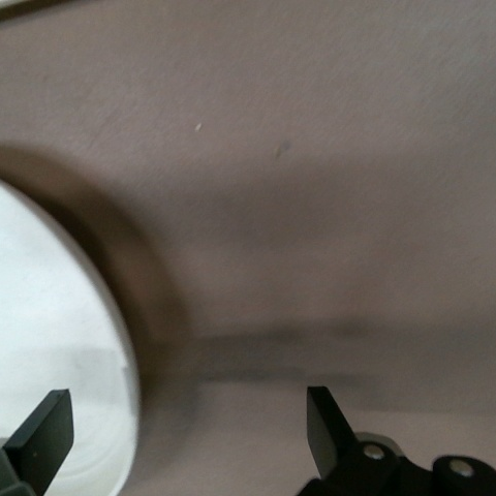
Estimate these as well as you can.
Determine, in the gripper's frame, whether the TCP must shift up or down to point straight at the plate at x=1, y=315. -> Up.
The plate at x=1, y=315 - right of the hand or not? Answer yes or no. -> no
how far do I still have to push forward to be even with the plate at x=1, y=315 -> 1.8 in forward.
